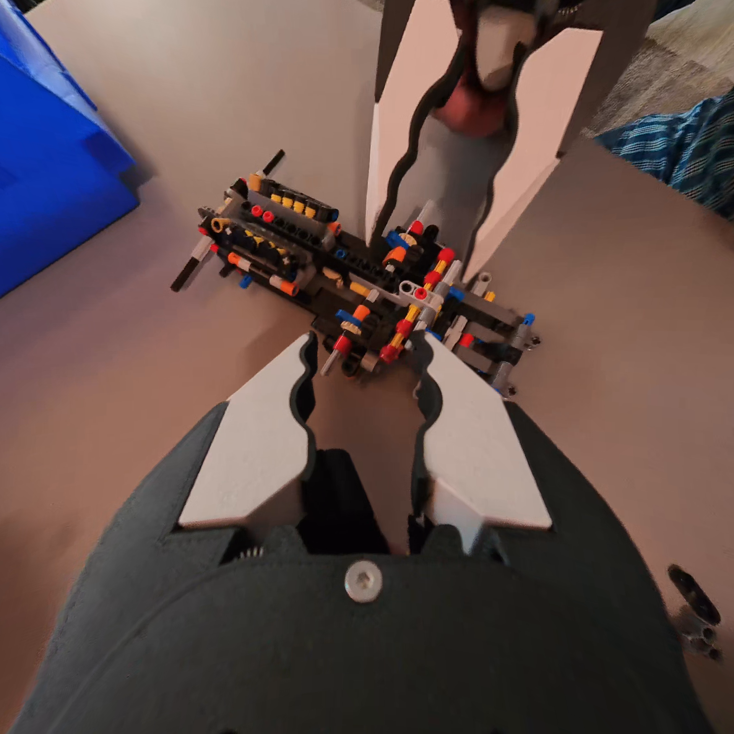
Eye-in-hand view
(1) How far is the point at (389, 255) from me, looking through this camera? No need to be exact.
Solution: 17 cm
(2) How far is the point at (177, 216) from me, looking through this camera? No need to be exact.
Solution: 22 cm
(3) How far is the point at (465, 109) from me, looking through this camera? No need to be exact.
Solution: 17 cm
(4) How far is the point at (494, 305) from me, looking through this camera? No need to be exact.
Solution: 17 cm
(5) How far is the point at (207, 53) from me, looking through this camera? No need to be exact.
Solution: 25 cm
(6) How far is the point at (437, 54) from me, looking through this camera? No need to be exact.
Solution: 13 cm
